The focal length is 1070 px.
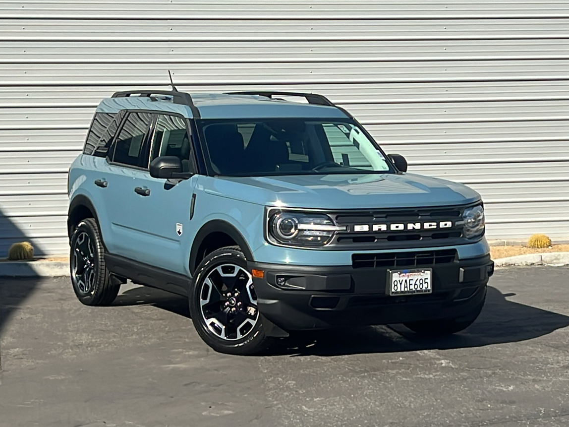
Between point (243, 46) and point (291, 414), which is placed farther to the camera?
point (243, 46)

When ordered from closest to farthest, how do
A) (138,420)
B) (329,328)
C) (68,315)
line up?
(138,420) < (329,328) < (68,315)

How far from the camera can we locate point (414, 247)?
24.6 ft

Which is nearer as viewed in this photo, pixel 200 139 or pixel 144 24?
pixel 200 139

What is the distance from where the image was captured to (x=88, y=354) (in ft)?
26.2

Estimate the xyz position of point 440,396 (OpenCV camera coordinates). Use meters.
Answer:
(0.95, 1.12, 6.52)

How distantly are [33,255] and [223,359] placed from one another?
634 cm

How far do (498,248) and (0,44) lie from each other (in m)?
6.87

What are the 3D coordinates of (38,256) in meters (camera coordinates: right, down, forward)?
(-3.08, 0.53, 13.43)

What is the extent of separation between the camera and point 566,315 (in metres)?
9.48

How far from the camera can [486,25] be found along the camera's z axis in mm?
14266

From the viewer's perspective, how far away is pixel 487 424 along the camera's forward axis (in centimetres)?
590

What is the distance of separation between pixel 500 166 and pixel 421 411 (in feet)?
28.9

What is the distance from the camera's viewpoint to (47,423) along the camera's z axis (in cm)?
611

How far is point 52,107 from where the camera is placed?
43.7 ft

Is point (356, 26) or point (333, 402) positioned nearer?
point (333, 402)

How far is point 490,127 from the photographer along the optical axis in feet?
47.4

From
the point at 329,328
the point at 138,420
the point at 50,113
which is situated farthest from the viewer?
the point at 50,113

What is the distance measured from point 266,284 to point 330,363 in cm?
74

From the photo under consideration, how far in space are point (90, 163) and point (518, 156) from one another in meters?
6.68

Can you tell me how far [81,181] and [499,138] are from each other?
648cm

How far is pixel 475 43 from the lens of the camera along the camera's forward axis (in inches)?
561

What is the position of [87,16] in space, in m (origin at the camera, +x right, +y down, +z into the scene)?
(-2.44, -2.45, 13.27)
